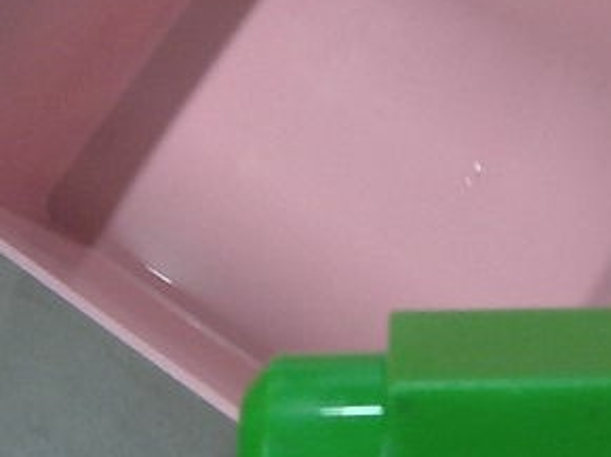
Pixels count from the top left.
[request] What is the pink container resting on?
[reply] A grey surface.
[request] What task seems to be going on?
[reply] The green gripper seems to be held over the pink container, but it isn't clear whether it's picking something up or putting something down.
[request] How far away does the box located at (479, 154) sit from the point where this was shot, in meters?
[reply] 0.398
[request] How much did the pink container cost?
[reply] The photo can't show what the pink container cost.
